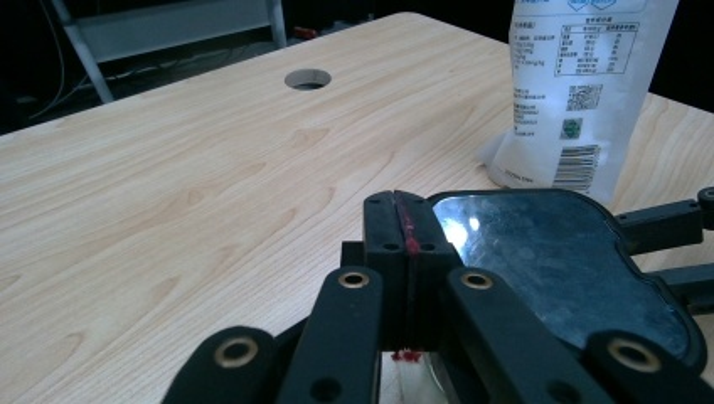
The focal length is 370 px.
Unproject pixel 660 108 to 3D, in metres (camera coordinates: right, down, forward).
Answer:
(0.297, -0.092, 0.355)

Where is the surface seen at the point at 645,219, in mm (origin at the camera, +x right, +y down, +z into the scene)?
(138, 8, 173)

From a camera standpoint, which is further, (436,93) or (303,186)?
(436,93)

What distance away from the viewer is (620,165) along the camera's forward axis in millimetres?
235

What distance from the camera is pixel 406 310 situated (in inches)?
3.22

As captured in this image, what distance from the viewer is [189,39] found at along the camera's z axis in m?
1.428

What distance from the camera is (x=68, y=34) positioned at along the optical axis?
1.175 metres

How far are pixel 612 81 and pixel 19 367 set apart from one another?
0.347 m

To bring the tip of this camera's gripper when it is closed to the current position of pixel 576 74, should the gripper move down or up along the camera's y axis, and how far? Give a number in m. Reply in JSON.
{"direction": "up", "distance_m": 0.081}

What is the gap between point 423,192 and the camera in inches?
10.44

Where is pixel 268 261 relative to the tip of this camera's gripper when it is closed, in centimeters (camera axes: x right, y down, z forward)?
(-6.3, 2.8, 10.7)

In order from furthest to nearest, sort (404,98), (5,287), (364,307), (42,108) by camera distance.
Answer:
1. (42,108)
2. (404,98)
3. (5,287)
4. (364,307)

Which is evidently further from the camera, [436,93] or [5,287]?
[436,93]

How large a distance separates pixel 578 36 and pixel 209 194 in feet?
0.827

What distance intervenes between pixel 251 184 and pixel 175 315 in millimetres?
107

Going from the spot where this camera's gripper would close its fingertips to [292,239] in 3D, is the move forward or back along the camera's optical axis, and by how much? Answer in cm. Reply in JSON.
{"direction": "forward", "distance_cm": 11.9}

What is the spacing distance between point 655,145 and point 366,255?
0.347 metres

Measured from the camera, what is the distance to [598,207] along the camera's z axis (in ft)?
0.370

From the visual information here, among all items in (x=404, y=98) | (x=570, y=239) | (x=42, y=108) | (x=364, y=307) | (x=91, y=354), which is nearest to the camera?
(x=364, y=307)

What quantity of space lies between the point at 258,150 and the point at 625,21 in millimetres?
254

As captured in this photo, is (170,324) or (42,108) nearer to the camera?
(170,324)

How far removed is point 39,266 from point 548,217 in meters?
0.270

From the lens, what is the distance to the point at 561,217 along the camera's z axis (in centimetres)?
10.9

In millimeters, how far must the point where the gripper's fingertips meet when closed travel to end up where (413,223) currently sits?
23

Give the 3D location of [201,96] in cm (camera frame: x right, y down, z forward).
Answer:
(-15.4, -10.4, 35.8)

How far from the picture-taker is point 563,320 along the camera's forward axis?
84mm

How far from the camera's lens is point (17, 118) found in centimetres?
126.1
